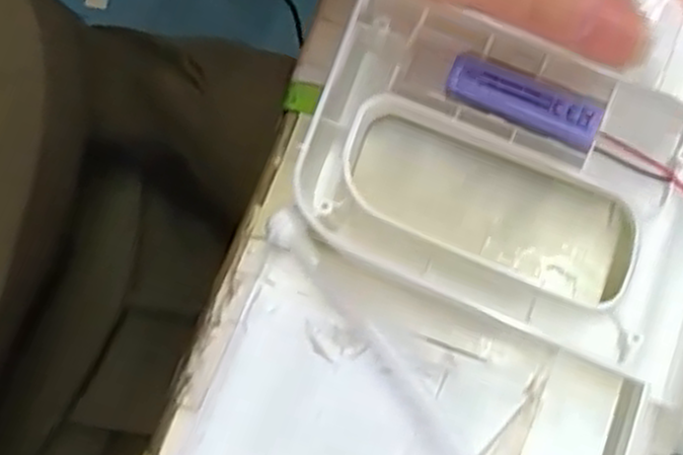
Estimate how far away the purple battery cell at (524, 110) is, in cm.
25.6
